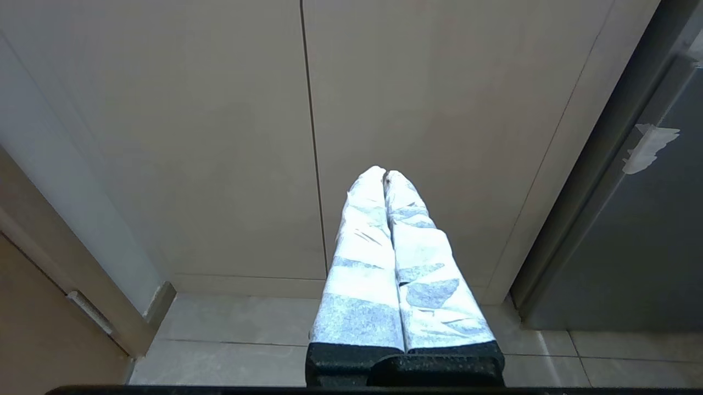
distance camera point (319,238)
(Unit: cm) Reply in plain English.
That's 107.1 cm.

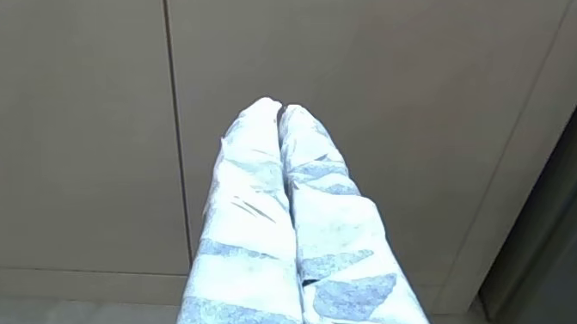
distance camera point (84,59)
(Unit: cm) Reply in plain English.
That's 81.9 cm.

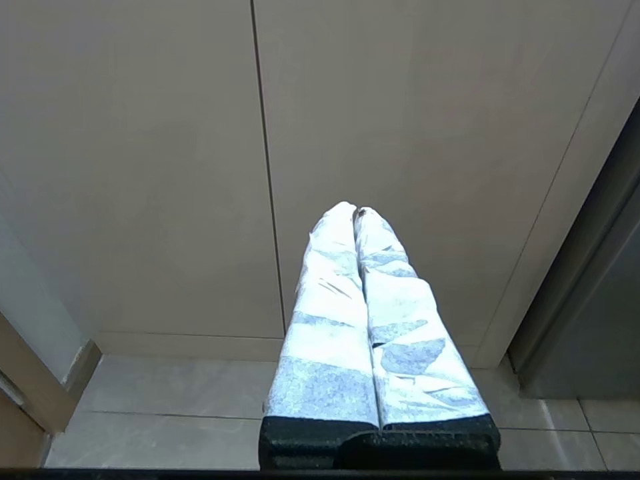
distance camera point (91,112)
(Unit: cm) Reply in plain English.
That's 77.8 cm.

